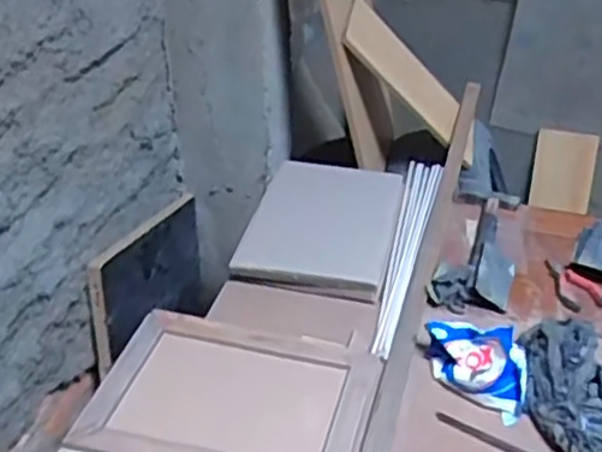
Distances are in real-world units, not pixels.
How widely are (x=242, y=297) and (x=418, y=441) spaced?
32.1cm

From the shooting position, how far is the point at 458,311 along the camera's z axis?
1.049m

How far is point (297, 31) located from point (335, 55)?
2.156 ft

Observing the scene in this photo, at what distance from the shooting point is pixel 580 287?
3.556ft

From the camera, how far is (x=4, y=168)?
107.8cm

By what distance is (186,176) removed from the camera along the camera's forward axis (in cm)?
155.9

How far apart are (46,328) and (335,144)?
947 mm

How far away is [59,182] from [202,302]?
57.3 centimetres

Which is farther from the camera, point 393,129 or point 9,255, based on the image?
point 393,129

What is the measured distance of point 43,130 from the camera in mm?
1136

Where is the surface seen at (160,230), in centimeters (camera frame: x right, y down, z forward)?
(-27.0, 0.7, 152.4)

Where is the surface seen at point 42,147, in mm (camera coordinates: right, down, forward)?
(-368, -115, 1142)

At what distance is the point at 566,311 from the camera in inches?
41.47

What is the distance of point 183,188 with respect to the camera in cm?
155.9

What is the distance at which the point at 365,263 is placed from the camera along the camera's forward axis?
1.395 metres

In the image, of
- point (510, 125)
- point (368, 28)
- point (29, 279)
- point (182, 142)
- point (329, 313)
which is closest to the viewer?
point (329, 313)

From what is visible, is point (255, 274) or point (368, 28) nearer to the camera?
point (255, 274)

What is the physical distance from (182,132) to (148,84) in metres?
0.159

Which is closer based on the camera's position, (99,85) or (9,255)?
(9,255)

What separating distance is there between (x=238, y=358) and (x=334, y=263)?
475mm

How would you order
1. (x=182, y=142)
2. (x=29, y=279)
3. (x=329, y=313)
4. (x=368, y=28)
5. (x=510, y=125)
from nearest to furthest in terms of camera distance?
(x=329, y=313)
(x=29, y=279)
(x=368, y=28)
(x=182, y=142)
(x=510, y=125)

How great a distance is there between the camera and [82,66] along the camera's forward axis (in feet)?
3.931

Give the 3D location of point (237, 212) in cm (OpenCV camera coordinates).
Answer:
(-12.9, -3.0, 159.5)
